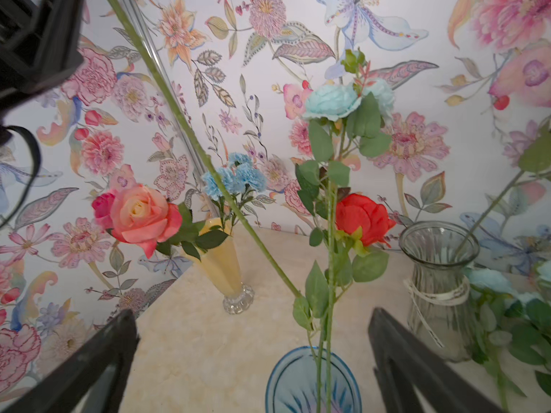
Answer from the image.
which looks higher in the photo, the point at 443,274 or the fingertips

The point at 443,274 is higher in the photo.

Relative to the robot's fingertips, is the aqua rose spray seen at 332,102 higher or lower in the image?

The aqua rose spray seen at 332,102 is higher in the image.

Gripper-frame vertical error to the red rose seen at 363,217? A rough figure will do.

The up/down offset of the red rose seen at 363,217 from the tool axis, in the gripper frame, is 78 mm down.

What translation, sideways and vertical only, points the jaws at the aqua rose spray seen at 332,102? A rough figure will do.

86 mm to the right and 49 mm up.

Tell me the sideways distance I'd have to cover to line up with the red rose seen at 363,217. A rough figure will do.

Roughly 140 mm to the right for the red rose seen at 363,217.

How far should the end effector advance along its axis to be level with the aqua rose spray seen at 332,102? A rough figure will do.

Estimated 215 mm.

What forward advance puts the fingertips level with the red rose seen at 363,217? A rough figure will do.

Looks like 197 mm.

